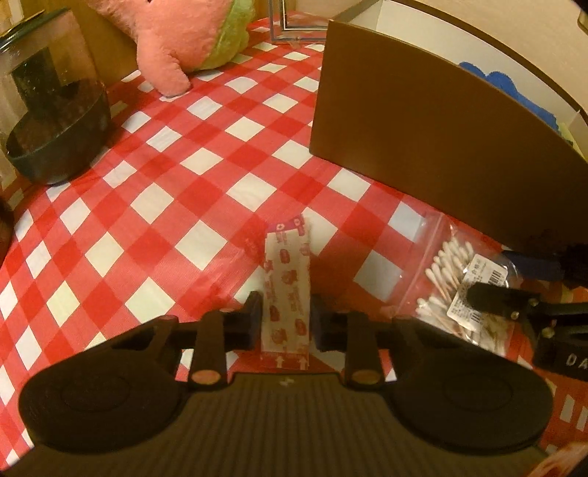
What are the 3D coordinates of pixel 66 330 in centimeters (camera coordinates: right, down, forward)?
(-15.6, 7.0, 13.8)

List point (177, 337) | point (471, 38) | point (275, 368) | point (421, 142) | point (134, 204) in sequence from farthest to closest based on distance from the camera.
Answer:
point (471, 38) → point (134, 204) → point (421, 142) → point (275, 368) → point (177, 337)

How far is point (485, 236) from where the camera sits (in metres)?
0.196

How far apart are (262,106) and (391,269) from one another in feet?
0.639

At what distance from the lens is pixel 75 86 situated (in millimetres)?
154

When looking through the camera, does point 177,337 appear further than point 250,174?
No

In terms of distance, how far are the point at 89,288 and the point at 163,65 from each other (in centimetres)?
22.7

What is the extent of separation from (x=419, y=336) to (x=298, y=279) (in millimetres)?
77

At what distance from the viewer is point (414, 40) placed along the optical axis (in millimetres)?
271

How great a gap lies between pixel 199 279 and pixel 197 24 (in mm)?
247

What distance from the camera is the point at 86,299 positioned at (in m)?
0.152

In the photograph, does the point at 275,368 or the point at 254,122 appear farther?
the point at 254,122

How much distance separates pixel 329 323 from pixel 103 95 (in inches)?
10.63

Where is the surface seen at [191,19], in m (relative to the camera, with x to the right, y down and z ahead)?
(-0.095, -0.214, 0.199)

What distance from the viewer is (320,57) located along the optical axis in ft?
1.053

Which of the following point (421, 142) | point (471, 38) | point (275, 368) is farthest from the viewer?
point (471, 38)

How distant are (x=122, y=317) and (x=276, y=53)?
36.2cm

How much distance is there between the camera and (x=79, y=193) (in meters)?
0.194

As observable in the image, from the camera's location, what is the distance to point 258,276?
171mm

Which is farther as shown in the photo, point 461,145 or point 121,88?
point 121,88

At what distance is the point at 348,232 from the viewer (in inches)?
7.47

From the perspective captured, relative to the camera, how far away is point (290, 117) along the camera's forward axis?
247 mm

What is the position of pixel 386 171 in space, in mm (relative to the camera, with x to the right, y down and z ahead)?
(78, -49, 201)
